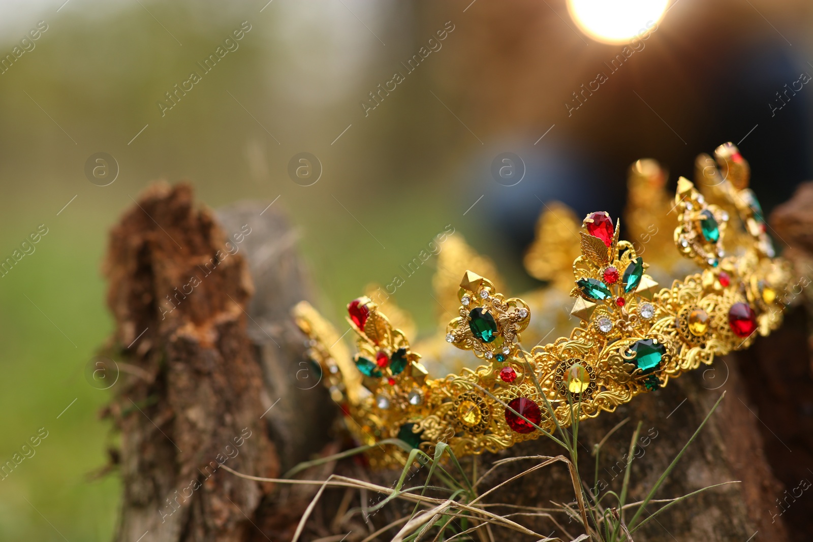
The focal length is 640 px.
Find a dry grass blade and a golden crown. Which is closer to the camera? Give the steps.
Dry grass blade: at (675, 461), depth ≈ 19.5 cm
Golden crown: at (590, 350), depth ≈ 22.3 cm
Depths: 19.5 < 22.3
Closer: dry grass blade
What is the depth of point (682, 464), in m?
0.237
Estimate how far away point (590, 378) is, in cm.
22.2
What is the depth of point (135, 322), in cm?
29.8
